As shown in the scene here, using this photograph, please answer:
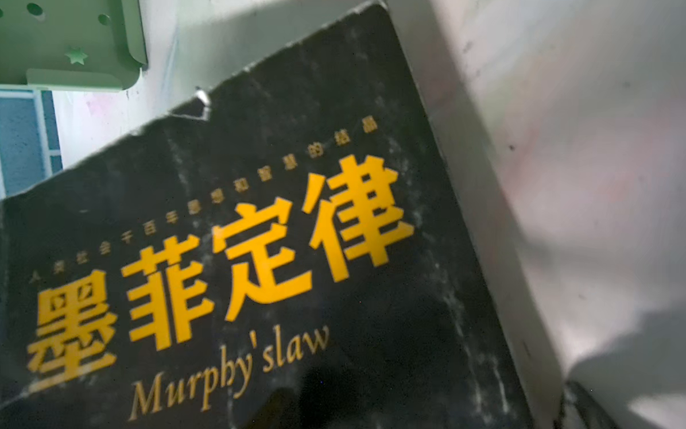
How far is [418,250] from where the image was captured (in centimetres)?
9.0

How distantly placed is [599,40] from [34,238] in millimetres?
182

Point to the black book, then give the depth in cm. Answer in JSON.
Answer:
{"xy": [250, 241], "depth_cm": 11.5}

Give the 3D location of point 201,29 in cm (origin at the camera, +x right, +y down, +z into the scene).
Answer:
(-6.8, -8.7, 20.5)

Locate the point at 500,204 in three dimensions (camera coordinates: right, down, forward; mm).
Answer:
(40, -2, 94)

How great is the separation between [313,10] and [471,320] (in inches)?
4.42

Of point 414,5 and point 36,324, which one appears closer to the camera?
point 414,5

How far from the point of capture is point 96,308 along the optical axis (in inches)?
5.48

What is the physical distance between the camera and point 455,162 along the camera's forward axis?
0.337ft

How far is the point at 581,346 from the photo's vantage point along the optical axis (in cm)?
8.3

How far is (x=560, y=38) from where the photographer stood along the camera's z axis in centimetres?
7.6

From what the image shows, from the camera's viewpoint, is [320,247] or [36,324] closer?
[320,247]

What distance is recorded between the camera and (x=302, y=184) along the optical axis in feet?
0.356

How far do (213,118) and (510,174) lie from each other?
0.089 metres

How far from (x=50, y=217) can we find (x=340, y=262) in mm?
110

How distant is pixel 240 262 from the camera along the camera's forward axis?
116 mm

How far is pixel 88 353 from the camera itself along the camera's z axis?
0.137 meters

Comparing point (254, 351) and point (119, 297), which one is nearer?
point (254, 351)
